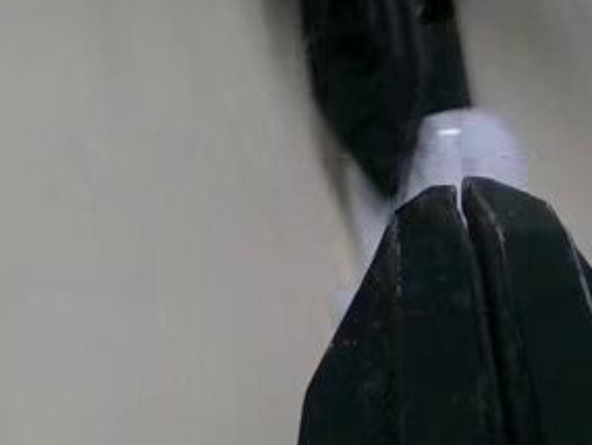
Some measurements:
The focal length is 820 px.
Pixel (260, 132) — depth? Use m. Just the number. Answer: 0.220
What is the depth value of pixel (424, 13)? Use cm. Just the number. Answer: 21.8
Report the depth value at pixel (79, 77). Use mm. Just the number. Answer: 220
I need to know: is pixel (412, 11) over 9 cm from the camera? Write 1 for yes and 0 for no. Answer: 1
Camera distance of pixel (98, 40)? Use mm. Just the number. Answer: 225
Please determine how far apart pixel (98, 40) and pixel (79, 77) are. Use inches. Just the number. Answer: 0.5
